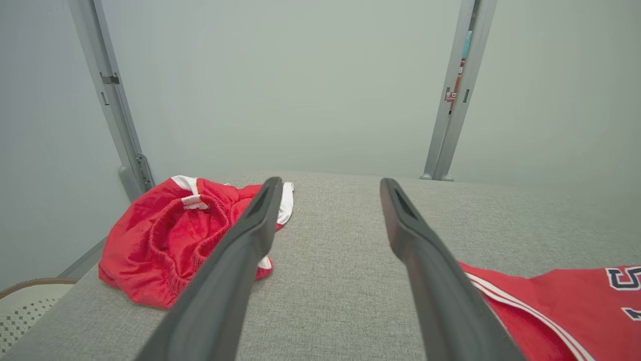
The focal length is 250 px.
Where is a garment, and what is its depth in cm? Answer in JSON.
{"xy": [172, 226], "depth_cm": 29.1}
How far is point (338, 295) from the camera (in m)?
0.238
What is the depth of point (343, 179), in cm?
45.8
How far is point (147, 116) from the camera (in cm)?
78.5
